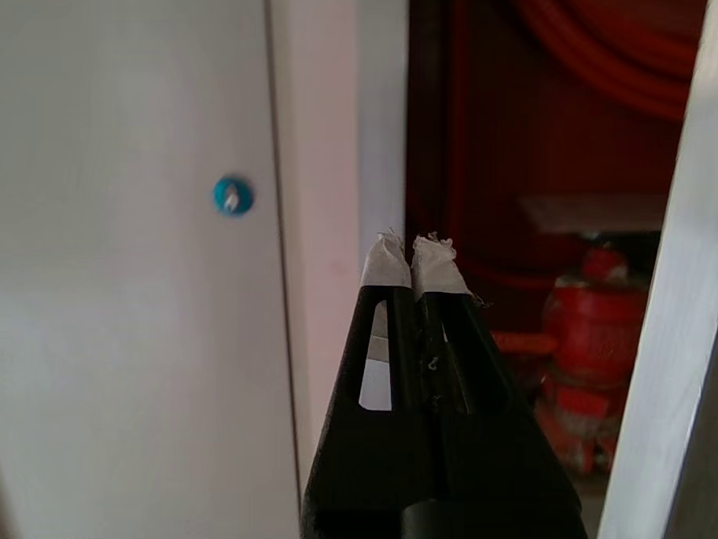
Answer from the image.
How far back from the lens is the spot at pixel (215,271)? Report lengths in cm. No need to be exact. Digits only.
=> 68
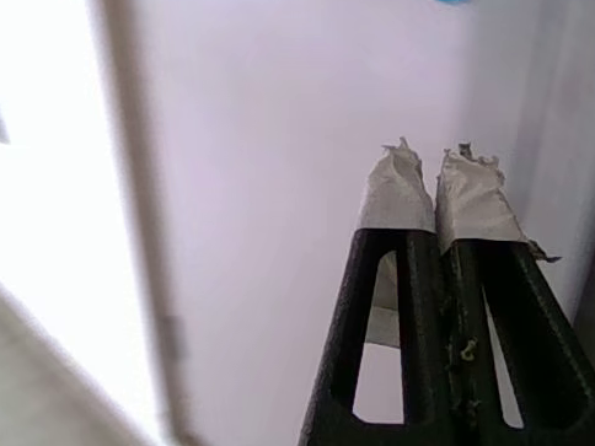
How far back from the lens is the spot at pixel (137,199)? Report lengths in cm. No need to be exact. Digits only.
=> 114
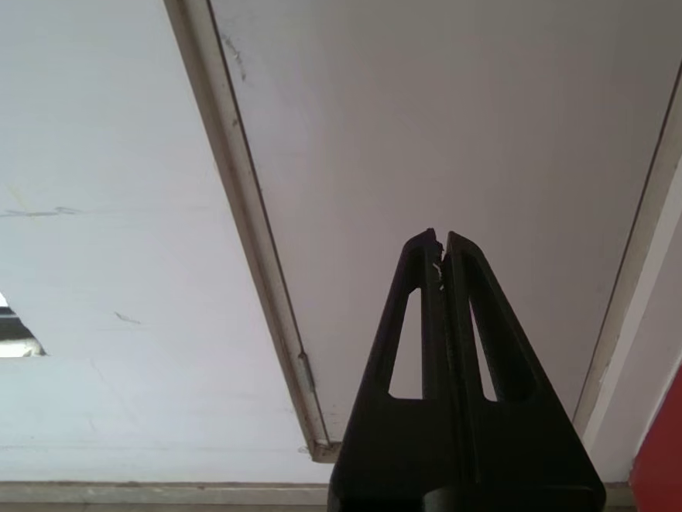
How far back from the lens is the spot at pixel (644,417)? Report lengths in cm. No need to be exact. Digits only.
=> 84
